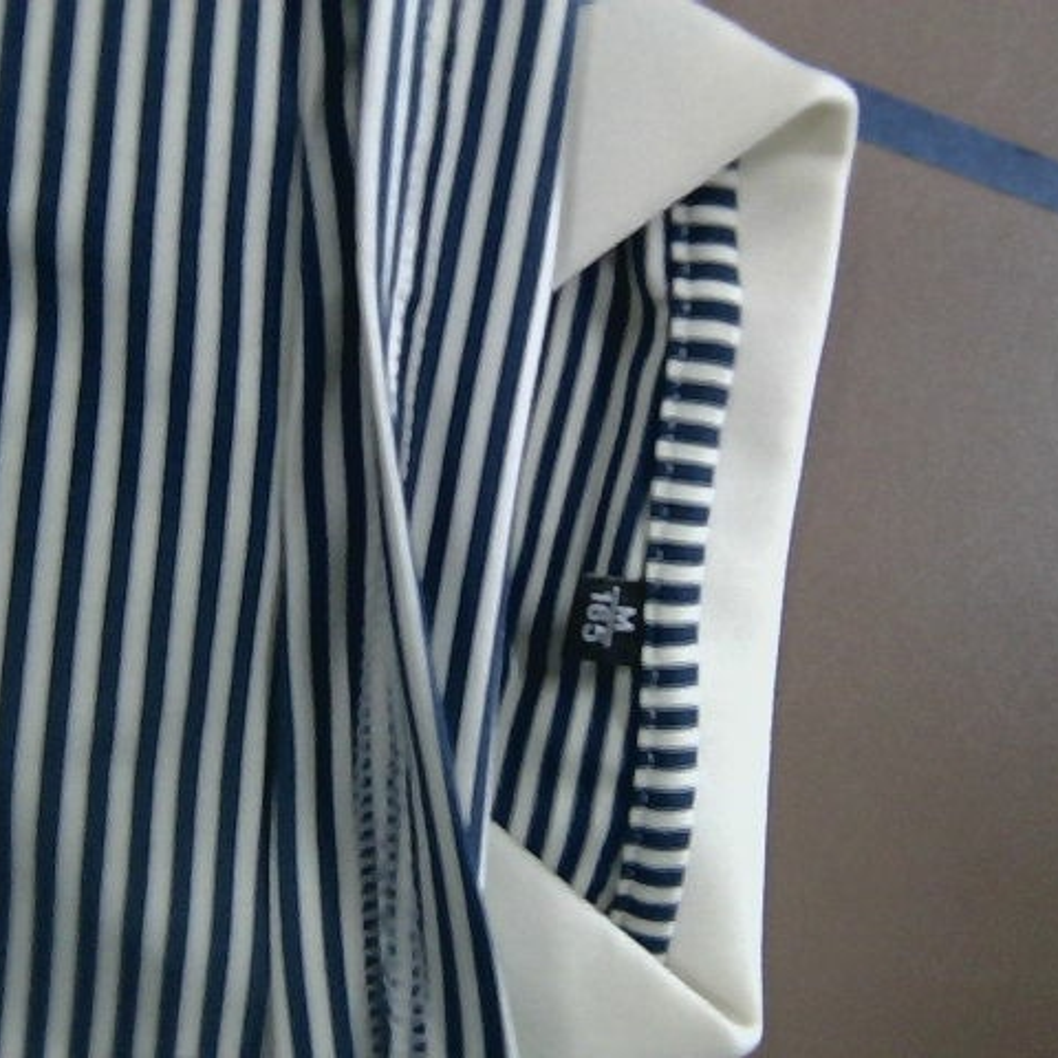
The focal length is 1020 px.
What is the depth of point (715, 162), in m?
0.159
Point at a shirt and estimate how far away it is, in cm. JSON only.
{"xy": [270, 406], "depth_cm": 14.7}
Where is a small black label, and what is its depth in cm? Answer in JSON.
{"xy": [607, 618], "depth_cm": 16.6}
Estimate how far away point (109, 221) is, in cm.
13.9
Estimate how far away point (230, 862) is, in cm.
15.0
